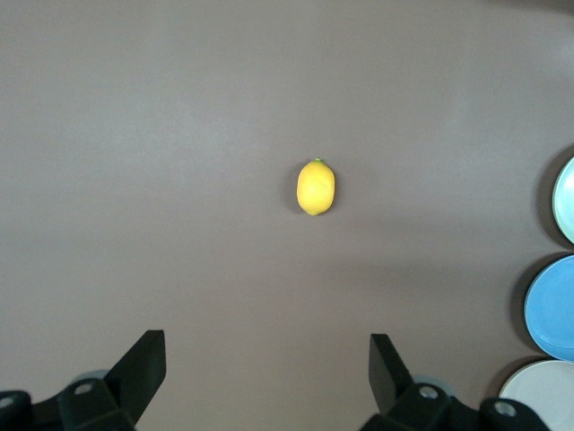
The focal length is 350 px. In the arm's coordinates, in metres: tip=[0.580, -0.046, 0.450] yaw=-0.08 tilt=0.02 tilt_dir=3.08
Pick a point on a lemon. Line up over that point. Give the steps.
Lemon: at (316, 184)
Going straight down, the gripper lands at: (288, 231)
Gap right in the image ≈ 0.048 m
Gap up in the image ≈ 0.082 m
Image right, in the arm's axes = (cos(yaw), sin(yaw)) = (cos(-0.08), sin(-0.08)) = (0.997, -0.080)
Image up, in the arm's axes = (-sin(yaw), cos(yaw)) = (0.080, 0.997)
Move = gap right × image right + gap up × image up = 0.048 × (0.997, -0.080) + 0.082 × (0.080, 0.997) = (0.054, 0.078) m
Target = tip + move = (0.580, -0.046) + (0.054, 0.078) = (0.634, 0.032) m
Length of the move = √(0.054² + 0.078²) = 0.095 m
Lined up before moving (within 0.02 m)? 0.095 ≥ 0.02, so no
